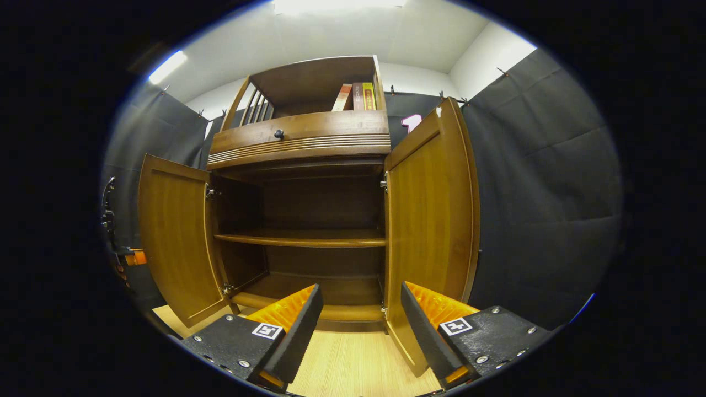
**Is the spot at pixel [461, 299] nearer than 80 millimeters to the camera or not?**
no

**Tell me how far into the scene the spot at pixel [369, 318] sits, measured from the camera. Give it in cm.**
Roughly 39.4 centimeters.

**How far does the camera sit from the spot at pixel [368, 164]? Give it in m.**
It's roughly 0.417 meters from the lens.

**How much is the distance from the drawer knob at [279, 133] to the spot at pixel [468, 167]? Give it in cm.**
About 39.6 centimeters, straight-line.

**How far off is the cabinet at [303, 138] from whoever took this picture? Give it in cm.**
37.9 centimeters, roughly.

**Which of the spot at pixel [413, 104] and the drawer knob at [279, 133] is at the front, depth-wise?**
The drawer knob at [279, 133] is closest.

